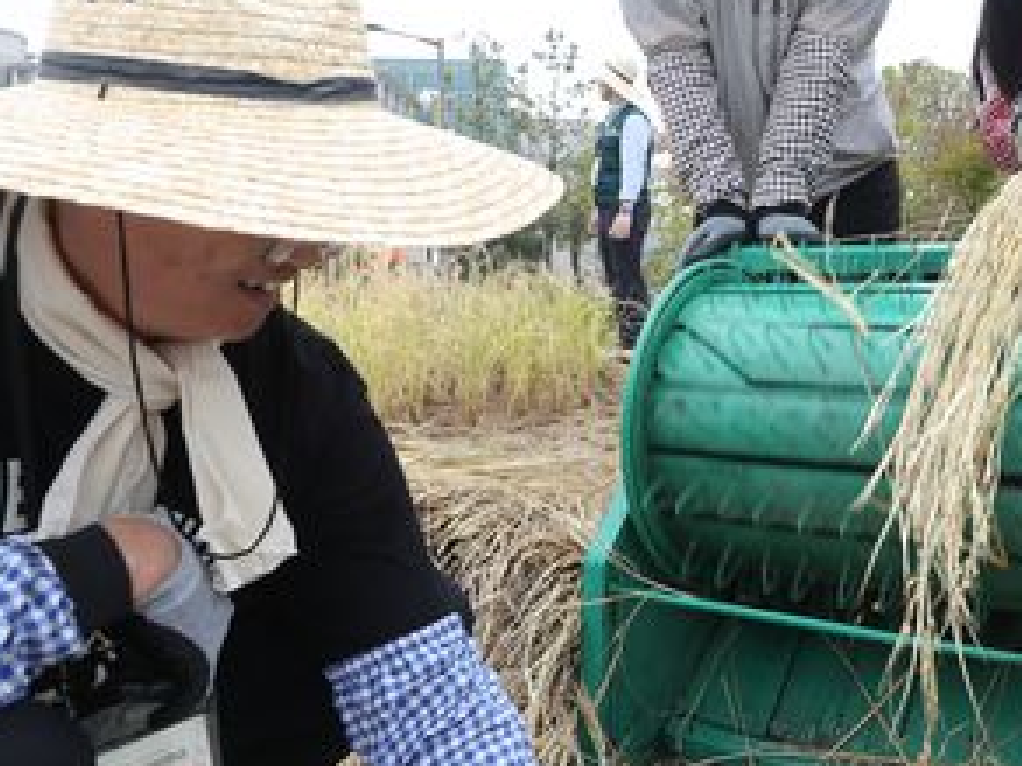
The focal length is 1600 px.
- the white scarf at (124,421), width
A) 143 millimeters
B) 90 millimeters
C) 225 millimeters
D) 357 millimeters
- A
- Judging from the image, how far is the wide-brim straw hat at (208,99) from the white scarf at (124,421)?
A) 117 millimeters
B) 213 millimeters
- B
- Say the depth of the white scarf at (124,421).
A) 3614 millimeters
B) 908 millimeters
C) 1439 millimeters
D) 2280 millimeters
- B
